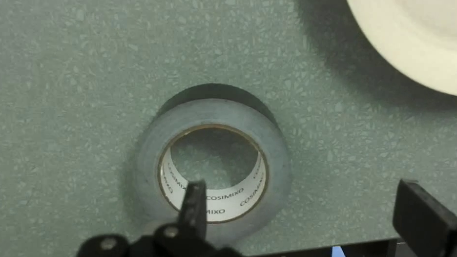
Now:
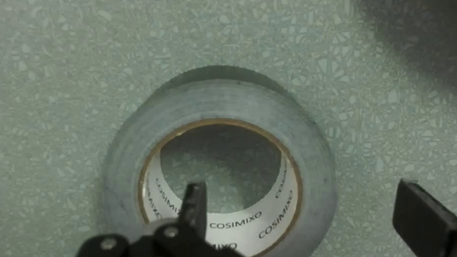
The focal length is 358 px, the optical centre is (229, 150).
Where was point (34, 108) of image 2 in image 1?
[80, 111]
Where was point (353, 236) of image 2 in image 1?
[311, 207]
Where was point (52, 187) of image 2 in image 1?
[91, 168]
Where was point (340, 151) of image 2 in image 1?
[301, 145]
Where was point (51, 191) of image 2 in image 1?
[89, 171]
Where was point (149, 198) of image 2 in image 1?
[164, 176]
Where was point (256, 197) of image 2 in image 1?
[240, 177]
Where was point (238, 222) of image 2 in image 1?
[226, 195]
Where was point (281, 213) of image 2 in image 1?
[256, 189]
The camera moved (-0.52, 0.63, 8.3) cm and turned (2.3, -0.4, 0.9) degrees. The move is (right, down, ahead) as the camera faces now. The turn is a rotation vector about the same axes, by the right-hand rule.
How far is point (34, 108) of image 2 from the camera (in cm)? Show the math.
In image 1: (80, 111)
Lens distortion: small
With the camera's turn undone = (80, 111) rotated by (-2.3, 0.4, -0.9) degrees = (83, 128)
Parallax in x = 83 - 34 = 49 px
Pixels from centre = 83 - 229 = -146 px
Depth = (focal length * move right - pixels from centre * move ahead) / parallax = (358 * (-0.52) - (-146) * 8.3) / 49 = (-186.16 - (-1211.8)) / 49 = 1025.64 / 49 = 20.9 cm
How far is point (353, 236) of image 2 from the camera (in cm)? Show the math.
In image 1: (311, 207)
Lens distortion: small
With the camera's turn undone = (311, 207) rotated by (-2.3, 0.4, -0.9) degrees = (315, 221)
Parallax in x = 315 - 353 = -38 px
Pixels from centre = 315 - 229 = 86 px
Depth = (focal length * move right - pixels from centre * move ahead) / parallax = (358 * (-0.52) - 86 * 8.3) / (-38) = (-186.16 - 713.8) / (-38) = -899.96 / (-38) = 23.7 cm
